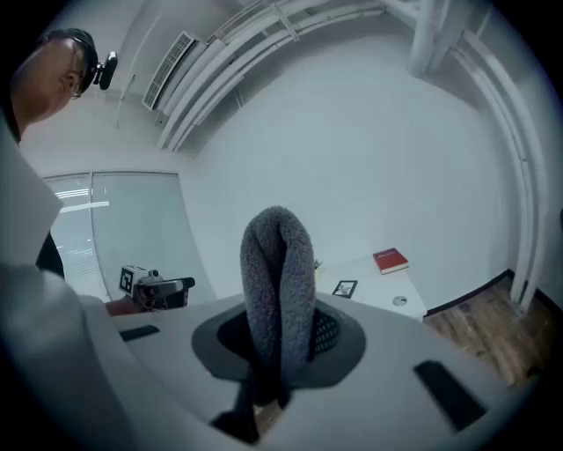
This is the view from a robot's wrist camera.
Q: Can you tell how far the surface at column 368, row 251 is from the camera, in cm? Reply in plain English.
A: The surface at column 368, row 251 sits about 87.5 centimeters away.
Q: Between the surface at column 219, row 156 and the surface at column 167, row 242, which is at greater depth? Reply in plain English.
A: That's the surface at column 219, row 156.
Q: quick check: the surface at column 305, row 166 or the surface at column 265, row 199 closer to cam? Reply in plain English.
A: It looks like the surface at column 305, row 166 is nearer.
Q: From the camera, how far is the surface at column 344, row 124, in cm? Reply in plain English.
A: Depth: 80.0 centimeters.
